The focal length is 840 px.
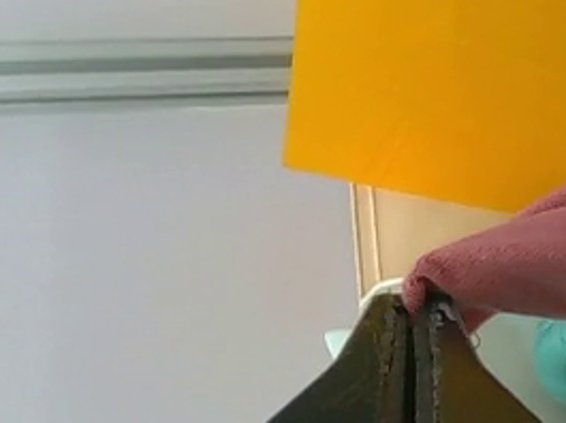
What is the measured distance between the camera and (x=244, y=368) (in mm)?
471

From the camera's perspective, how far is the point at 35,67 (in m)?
0.50

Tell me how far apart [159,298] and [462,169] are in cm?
18.6

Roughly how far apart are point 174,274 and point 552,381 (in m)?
0.22

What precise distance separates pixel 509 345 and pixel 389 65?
18.7 centimetres

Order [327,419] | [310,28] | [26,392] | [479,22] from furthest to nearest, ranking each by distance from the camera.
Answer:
[26,392]
[310,28]
[479,22]
[327,419]

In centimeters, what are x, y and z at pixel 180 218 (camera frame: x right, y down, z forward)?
(-5.7, 0.4, 49.6)

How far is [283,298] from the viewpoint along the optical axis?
1.584ft

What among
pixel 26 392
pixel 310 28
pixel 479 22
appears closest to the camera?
pixel 479 22

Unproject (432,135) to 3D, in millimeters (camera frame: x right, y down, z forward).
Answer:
(70, -36, 386)

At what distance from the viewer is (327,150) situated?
435 millimetres

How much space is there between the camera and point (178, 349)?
0.47 meters

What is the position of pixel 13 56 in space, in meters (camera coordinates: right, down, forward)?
(-0.150, -0.088, 0.497)

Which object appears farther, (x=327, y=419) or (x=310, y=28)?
(x=310, y=28)

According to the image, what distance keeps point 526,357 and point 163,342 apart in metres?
0.20

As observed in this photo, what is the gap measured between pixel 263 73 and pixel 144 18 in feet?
0.24

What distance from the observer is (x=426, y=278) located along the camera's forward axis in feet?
0.44

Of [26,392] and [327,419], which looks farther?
[26,392]

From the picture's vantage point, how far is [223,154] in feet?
1.67

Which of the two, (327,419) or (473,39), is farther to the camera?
(473,39)

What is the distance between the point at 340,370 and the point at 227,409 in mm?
373

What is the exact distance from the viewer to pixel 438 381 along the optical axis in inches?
3.85

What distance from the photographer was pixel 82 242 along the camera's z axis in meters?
0.49
